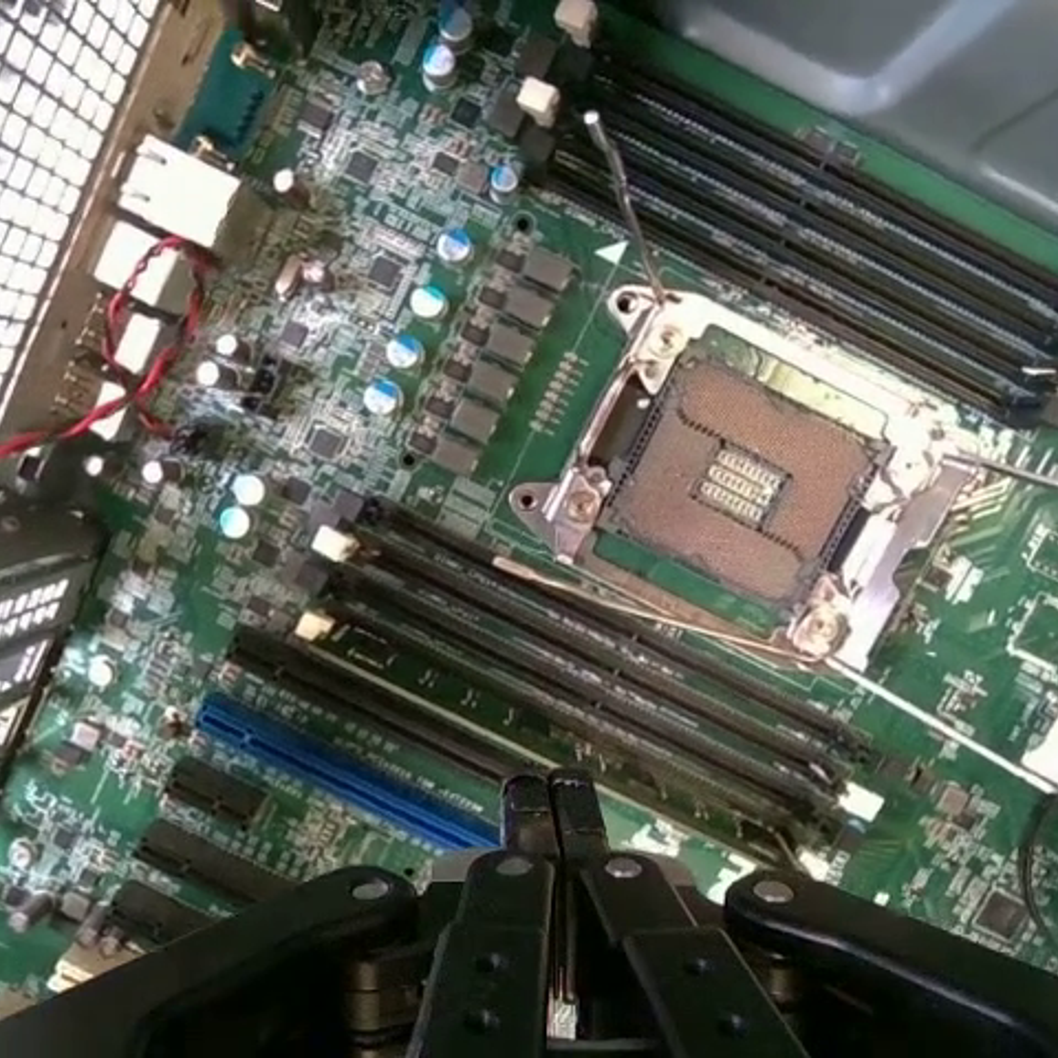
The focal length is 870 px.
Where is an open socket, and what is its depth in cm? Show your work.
Position in the image: (730, 468)
Opposite edges: (699, 571), (815, 340)
Size in pixels = sqrt((815 - 699)^2 + (571 - 340)^2) = 258 px
Actual size: about 6.6 cm
Distance from the camera = focal length * actual size / size in pixels = 870 * 6.6 / 258 = 22.3 cm
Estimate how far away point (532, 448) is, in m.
0.23
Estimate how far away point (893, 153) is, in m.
0.21
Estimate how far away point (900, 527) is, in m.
0.22
